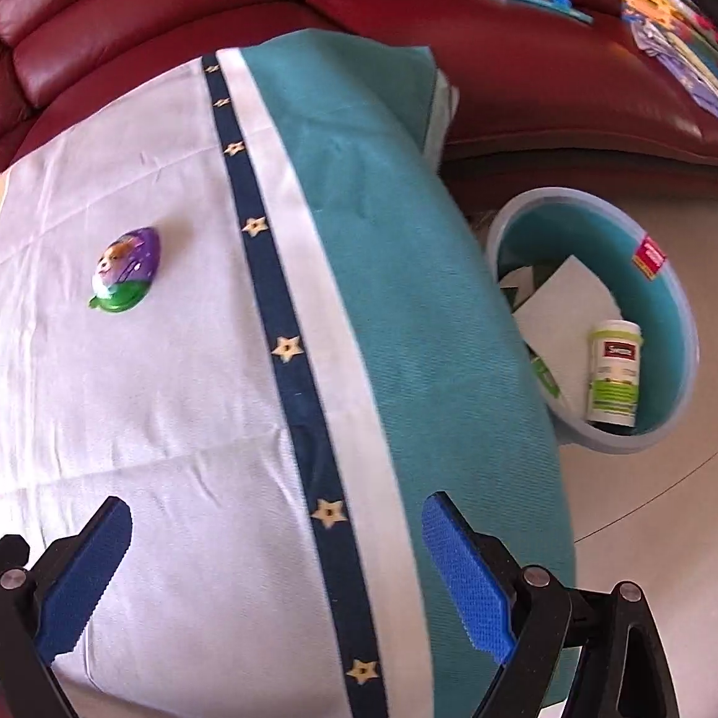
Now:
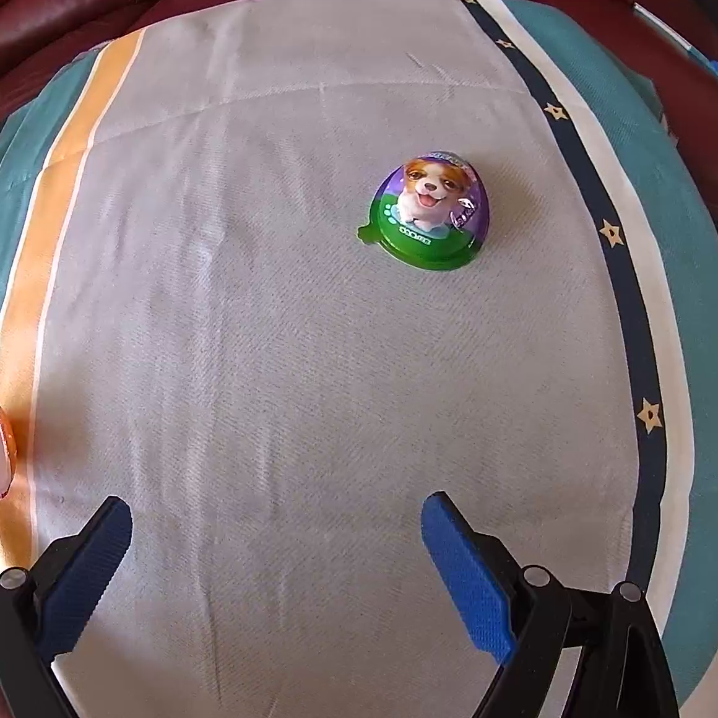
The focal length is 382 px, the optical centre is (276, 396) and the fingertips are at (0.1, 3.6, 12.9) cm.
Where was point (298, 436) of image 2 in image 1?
[65, 427]
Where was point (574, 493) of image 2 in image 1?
[216, 427]
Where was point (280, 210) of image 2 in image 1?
[59, 302]
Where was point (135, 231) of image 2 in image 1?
[1, 333]
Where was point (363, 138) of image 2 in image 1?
[99, 240]
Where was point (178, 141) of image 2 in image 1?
[19, 268]
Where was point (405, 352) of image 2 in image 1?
[107, 364]
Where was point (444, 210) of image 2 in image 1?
[111, 275]
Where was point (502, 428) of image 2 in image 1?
[157, 395]
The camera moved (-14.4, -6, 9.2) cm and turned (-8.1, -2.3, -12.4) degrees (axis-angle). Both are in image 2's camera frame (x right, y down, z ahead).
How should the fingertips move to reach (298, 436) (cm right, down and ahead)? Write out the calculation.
In image 1: (65, 427)
Lens distortion: too large to triangulate
Estimated depth ≈ 14.9 cm
Right of the camera = (x - centre x) × depth / focal length = (298 - 276) × 14.9 / 382 = 0.9 cm
Down from the camera = (y - centre y) × depth / focal length = (436 - 396) × 14.9 / 382 = 1.6 cm
Offset = (right, down, depth) - fingertips = (0.9, 1.6, 14.9) - (0.1, 3.6, 12.9) = (0.8, -2.0, 2.0) cm
Between the fingers? no
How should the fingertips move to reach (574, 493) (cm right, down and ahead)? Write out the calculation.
In image 1: (216, 427)
Lens distortion: too large to triangulate
Estimated depth ≈ 11.6 cm
Right of the camera ≈ 12.1 cm
Down from the camera ≈ 4.0 cm
Offset = (right, down, depth) - fingertips = (12.1, 4.0, 11.6) - (0.1, 3.6, 12.9) = (12.0, 0.4, -1.3) cm
Between the fingers? no
